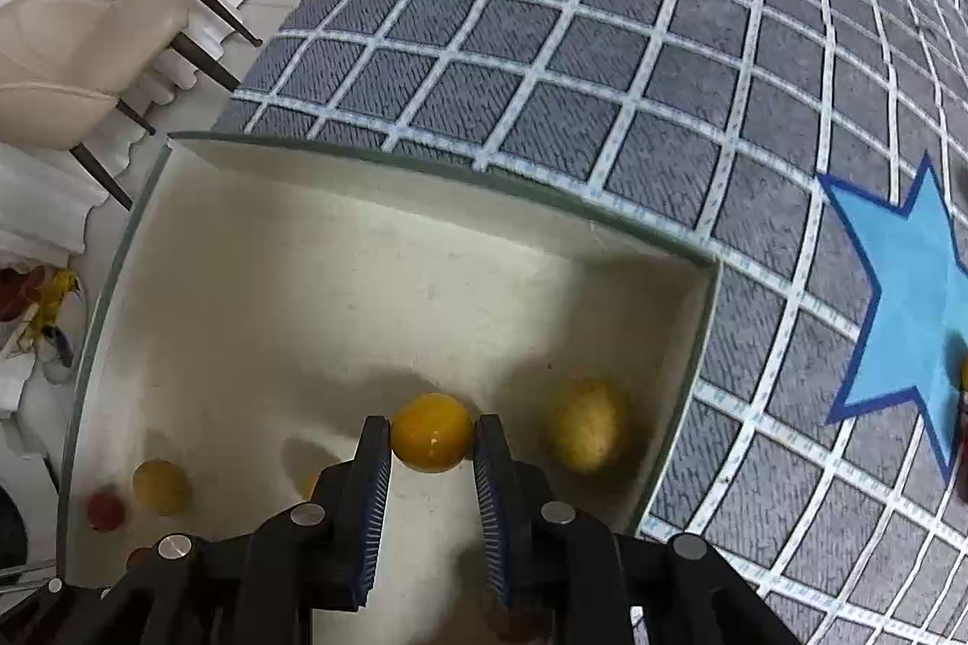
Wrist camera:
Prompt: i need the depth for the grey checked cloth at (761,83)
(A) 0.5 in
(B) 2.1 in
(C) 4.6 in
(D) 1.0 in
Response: (C)

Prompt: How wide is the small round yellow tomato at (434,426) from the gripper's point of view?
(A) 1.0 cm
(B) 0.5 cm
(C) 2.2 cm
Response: (C)

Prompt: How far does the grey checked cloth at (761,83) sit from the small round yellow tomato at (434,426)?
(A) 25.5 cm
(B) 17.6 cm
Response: (B)

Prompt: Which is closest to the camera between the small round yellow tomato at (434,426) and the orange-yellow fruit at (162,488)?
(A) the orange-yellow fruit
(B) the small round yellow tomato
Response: (B)

